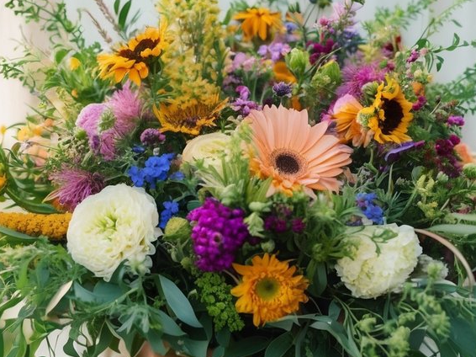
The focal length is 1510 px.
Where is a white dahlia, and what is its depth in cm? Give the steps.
Pixel: (114, 230)
Endpoints: (75, 259), (154, 200)
Apparent size = √((154 − 75)² + (259 − 200)²) = 99 px
True size ≈ 8.3 cm
Depth = focal length × true size / apparent size = 1510 × 8.3 / 99 = 126.6 cm
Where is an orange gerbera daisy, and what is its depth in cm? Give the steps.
Pixel: (295, 150)
Endpoints: (247, 120), (338, 180)
Apparent size = √((338 − 247)² + (180 − 120)²) = 109 px
True size ≈ 9.2 cm
Depth = focal length × true size / apparent size = 1510 × 9.2 / 109 = 127.4 cm
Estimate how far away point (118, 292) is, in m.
1.27
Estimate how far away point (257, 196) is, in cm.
123.8
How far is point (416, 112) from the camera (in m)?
1.33
